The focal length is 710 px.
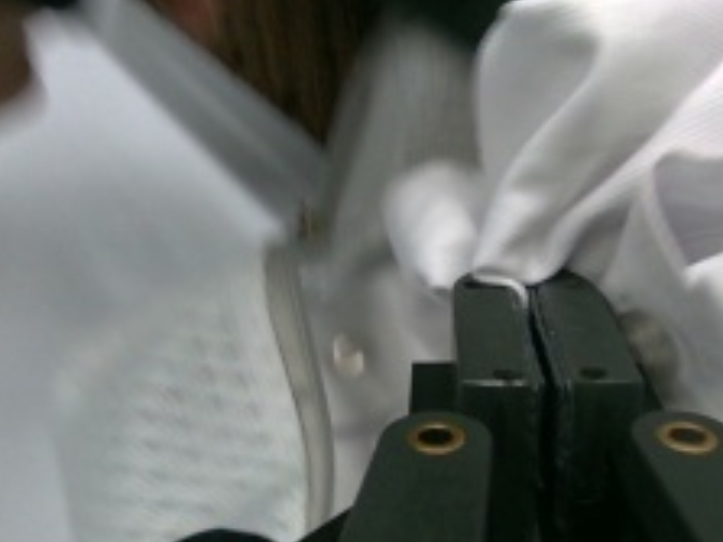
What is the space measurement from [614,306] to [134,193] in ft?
0.67

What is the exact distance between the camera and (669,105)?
0.09 meters

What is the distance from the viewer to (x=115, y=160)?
0.903 feet

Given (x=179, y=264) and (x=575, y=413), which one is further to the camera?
(x=179, y=264)

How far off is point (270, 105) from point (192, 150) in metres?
0.03

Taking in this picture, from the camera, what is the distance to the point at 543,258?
0.10 meters

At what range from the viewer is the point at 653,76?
9.0cm

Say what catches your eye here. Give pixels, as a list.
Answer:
- button (348, 355)

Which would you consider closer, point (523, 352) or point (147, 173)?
point (523, 352)

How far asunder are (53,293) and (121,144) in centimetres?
7.6

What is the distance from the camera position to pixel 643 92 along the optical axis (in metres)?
0.09

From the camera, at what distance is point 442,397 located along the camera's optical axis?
0.08 meters

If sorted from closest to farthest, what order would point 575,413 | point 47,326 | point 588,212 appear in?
1. point 575,413
2. point 588,212
3. point 47,326

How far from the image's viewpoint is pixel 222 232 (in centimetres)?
23.8

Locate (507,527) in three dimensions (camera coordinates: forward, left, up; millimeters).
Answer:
(75, -16, -28)

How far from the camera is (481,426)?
0.07 m

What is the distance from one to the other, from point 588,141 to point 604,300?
0.02 meters

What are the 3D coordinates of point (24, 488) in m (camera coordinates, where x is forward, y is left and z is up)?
(0.184, 0.082, -0.053)
